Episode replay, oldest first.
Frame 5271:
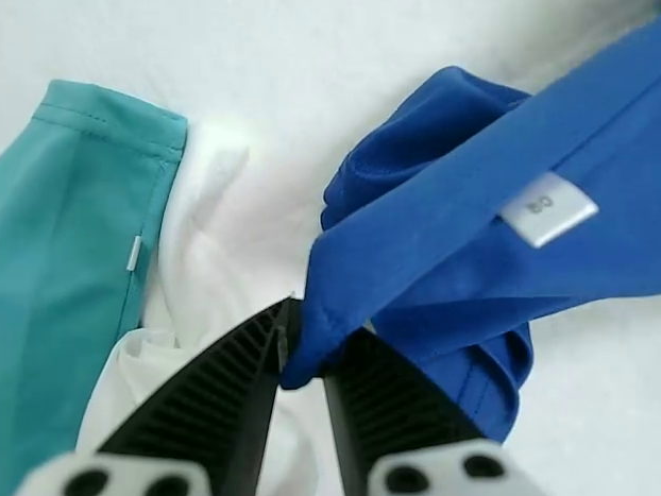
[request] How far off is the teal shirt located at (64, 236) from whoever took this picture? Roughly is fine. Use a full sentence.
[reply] The teal shirt located at (64, 236) is at a depth of 0.18 m.
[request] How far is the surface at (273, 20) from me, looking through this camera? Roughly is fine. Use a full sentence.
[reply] Seen from the camera, the surface at (273, 20) lies at a depth of 0.18 m.
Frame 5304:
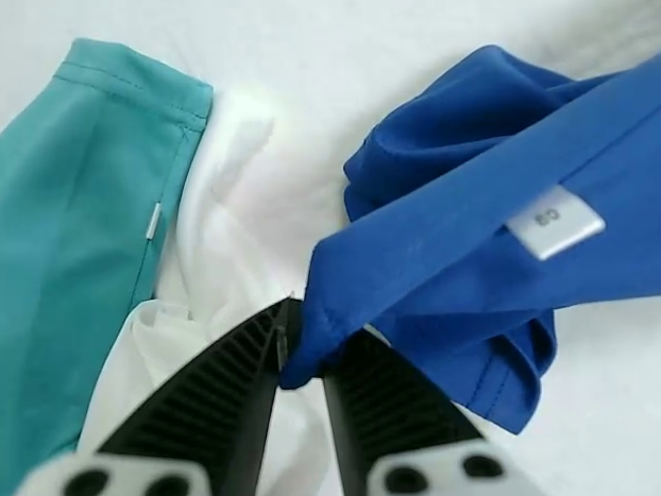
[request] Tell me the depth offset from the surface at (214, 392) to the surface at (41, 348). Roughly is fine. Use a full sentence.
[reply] Compared with the surface at (214, 392), the surface at (41, 348) is farther from the lens by 0.09 m.
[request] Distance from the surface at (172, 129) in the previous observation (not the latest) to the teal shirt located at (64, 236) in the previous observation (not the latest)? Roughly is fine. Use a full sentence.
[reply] The real-world distance between the teal shirt located at (64, 236) in the previous observation (not the latest) and the surface at (172, 129) in the previous observation (not the latest) is approximately 0.06 m.
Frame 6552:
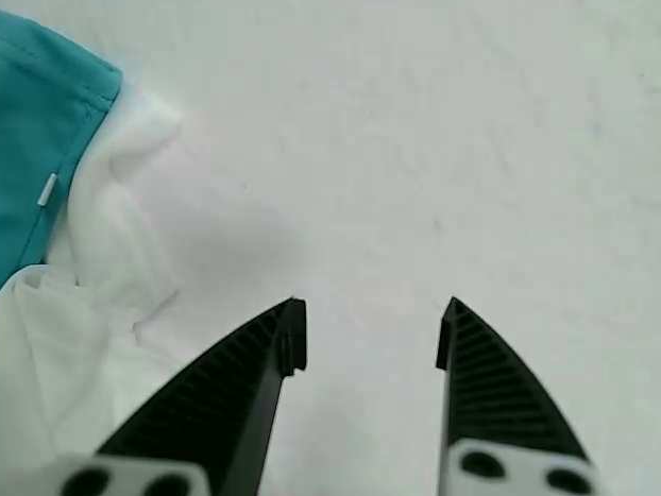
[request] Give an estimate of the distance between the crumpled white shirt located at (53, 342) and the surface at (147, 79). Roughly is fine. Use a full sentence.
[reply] The distance from the crumpled white shirt located at (53, 342) to the surface at (147, 79) is 0.12 m.
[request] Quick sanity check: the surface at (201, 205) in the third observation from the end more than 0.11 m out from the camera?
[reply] Yes.
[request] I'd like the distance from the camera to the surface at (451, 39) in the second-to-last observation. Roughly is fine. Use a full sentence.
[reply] The surface at (451, 39) in the second-to-last observation lies at roughly 0.17 m from the camera.
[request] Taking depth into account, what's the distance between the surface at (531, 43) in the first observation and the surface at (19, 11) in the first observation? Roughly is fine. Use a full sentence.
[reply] The straight-line distance between the surface at (531, 43) in the first observation and the surface at (19, 11) in the first observation is 0.20 m.
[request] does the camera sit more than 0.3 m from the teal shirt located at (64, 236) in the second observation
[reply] No.
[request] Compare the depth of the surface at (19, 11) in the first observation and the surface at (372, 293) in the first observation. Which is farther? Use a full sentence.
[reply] Out of the surface at (19, 11) in the first observation and the surface at (372, 293) in the first observation, the one further from the camera is the surface at (19, 11) in the first observation.
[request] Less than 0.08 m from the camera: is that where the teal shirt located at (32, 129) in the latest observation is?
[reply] No.
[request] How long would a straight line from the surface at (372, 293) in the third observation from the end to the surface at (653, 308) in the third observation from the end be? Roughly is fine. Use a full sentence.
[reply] A straight line from the surface at (372, 293) in the third observation from the end to the surface at (653, 308) in the third observation from the end would be 0.12 m long.
